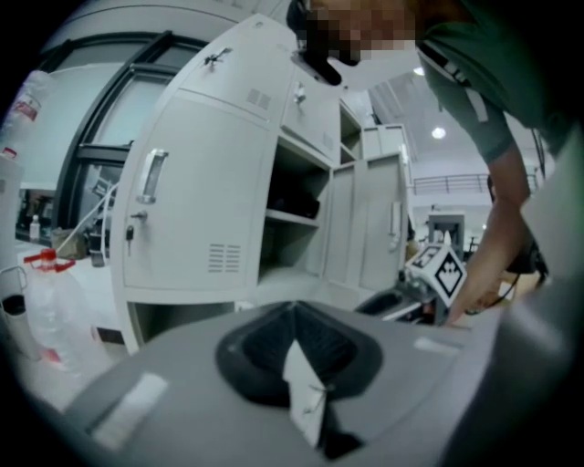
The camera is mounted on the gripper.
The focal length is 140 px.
estimated depth of the spot at pixel (255, 300):
32.1 cm
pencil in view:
no
pixel of the lockers:
(195, 182)
farther from camera (the spot at pixel (394, 317) vs the spot at pixel (310, 306)):
the spot at pixel (394, 317)
